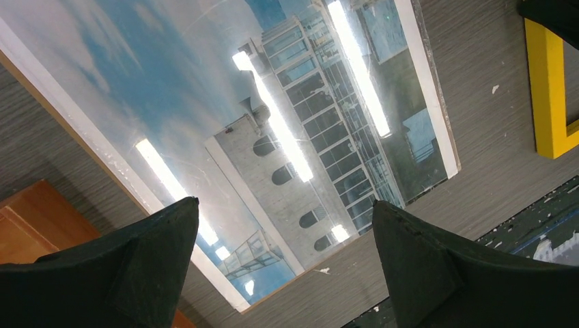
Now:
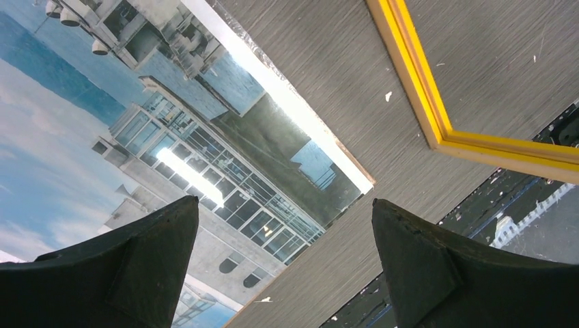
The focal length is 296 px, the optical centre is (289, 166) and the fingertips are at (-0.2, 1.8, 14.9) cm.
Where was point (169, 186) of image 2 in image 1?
[291, 114]
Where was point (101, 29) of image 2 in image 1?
out of view
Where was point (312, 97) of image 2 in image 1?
[438, 67]
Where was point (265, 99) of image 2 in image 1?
[404, 54]
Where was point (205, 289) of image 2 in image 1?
[277, 240]
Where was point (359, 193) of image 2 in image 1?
[445, 176]
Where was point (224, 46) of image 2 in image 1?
out of view
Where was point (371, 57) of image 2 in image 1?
[494, 46]
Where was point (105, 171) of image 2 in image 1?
[239, 78]
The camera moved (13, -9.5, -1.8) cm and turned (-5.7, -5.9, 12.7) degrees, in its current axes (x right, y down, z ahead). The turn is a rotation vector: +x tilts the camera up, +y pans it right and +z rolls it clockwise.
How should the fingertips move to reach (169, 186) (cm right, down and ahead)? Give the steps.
In image 1: (291, 114)
Lens distortion: small
With the camera's turn undone = (291, 114) rotated by (5.7, 5.9, -12.7) degrees = (307, 80)
Shift in x = 307 - 169 = 138 px
Pixels from centre = 307 - 289 = 18 px
Depth = (focal length * move right - pixels from centre * move ahead) / shift = (296 * 13 - 18 * (-1.8)) / 138 = (3848 - (-32.4)) / 138 = 3880.4 / 138 = 28.1 cm
Right of the camera = (x - centre x) * depth / focal length = (169 - 289) * 28.1 / 296 = -11.4 cm
Down from the camera = (y - centre y) * depth / focal length = (186 - 166) * 28.1 / 296 = 1.9 cm
From the fingertips = (right, down, depth) - fingertips = (-11.4, 1.9, 28.1) - (-0.2, 1.8, 14.9) = (-11.2, 0.1, 13.2) cm
Between the fingers? no
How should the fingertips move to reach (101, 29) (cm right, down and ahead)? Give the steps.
In image 1: out of view, so can't triangulate
Estimated depth ~ 22.1 cm
Right of the camera ~ -14.2 cm
Down from the camera ~ -10.4 cm
From the fingertips = (right, down, depth) - fingertips = (-14.2, -10.4, 22.1) - (-0.2, 1.8, 14.9) = (-14.0, -12.2, 7.2) cm
Between the fingers? no
